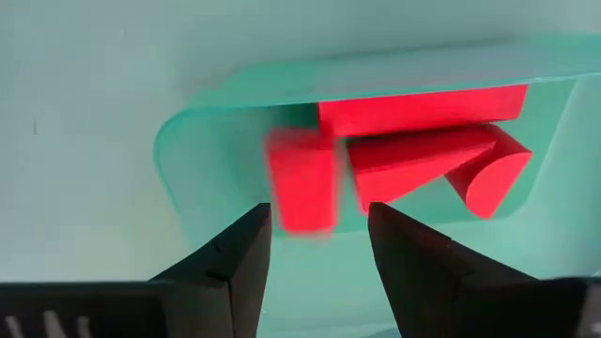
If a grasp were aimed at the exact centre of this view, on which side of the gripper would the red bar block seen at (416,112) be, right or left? Right
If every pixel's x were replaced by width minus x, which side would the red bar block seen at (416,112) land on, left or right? Left
